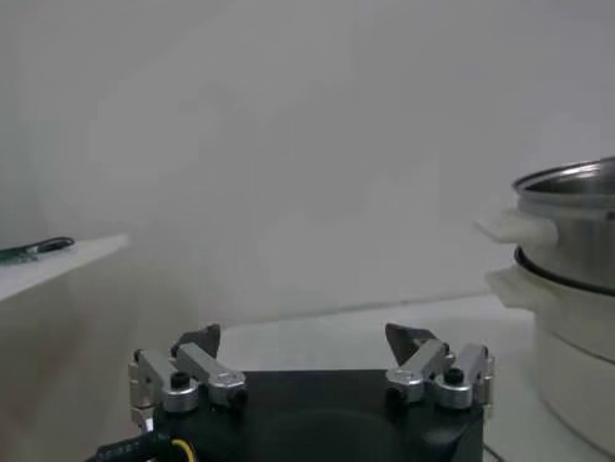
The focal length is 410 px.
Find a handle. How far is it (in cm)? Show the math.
Position in the image: (511, 226)
Edges: (474, 222), (557, 231)
Span in pixels = sqrt((557 - 474)^2 + (231 - 222)^2) = 83 px
True span ≈ 7.3 cm
Distance from the camera = focal length * true span / span in pixels = 410 * 7.3 / 83 = 36.1 cm
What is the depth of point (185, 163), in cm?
74.2
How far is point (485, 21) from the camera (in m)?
0.62
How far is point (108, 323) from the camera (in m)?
0.84
